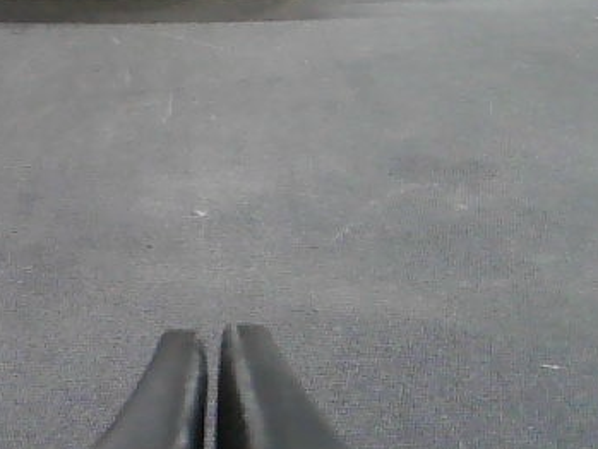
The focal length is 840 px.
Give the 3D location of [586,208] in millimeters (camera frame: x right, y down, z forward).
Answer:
(169, -10, 520)

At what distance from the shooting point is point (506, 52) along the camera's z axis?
0.79 metres

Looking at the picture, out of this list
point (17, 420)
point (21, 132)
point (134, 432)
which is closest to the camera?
point (134, 432)

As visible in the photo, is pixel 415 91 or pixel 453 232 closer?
pixel 453 232

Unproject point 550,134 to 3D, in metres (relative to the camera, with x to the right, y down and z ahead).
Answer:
(0.178, -0.065, 0.620)

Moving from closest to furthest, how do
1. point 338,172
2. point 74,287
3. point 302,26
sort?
point 74,287
point 338,172
point 302,26

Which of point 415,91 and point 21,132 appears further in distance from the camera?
point 415,91

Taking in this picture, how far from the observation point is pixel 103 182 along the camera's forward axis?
0.54 m

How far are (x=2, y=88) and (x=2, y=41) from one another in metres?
0.14

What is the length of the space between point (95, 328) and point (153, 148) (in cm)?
21.2

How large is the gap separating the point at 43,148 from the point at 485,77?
0.37 meters

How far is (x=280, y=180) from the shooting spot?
0.54m

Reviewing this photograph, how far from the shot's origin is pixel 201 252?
0.46 m

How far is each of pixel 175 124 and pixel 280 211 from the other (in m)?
0.16

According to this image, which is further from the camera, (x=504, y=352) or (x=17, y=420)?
(x=504, y=352)

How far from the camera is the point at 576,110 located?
26.14 inches

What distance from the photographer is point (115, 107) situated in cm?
65.5

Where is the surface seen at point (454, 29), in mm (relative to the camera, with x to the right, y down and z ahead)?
(156, -195, 857)

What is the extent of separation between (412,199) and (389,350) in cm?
15.4

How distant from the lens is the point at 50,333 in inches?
15.50

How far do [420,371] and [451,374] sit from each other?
0.042ft

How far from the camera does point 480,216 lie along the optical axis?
508mm

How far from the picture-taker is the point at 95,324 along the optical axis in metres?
0.40
